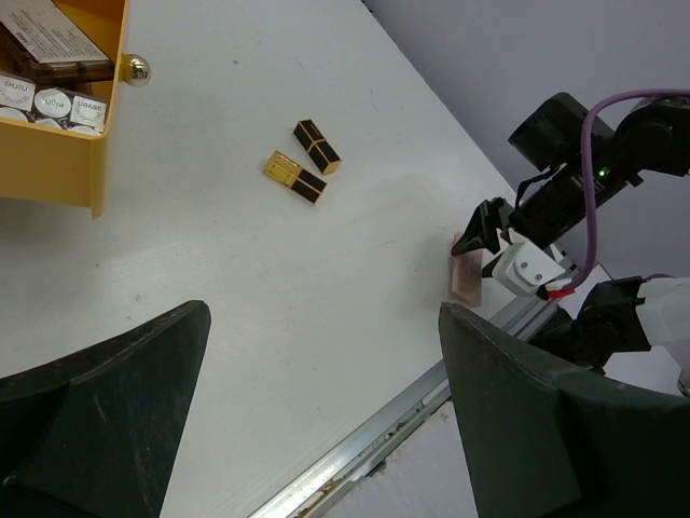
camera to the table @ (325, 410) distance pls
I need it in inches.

From where the picture was taken, the table @ (325, 410) is about 15.8 inches away.

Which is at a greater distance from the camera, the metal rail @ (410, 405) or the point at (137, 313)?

Of the metal rail @ (410, 405) and the point at (137, 313), the one with the larger depth is the metal rail @ (410, 405).

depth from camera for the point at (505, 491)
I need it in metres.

Looking through the camera, the point at (505, 491) is about 0.091 metres away.

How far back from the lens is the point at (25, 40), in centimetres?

The range from the camera to the point at (25, 40) is 27.0 centimetres.

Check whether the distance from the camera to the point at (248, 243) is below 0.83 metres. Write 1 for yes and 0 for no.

1

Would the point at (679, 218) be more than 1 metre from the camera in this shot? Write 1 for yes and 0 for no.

0

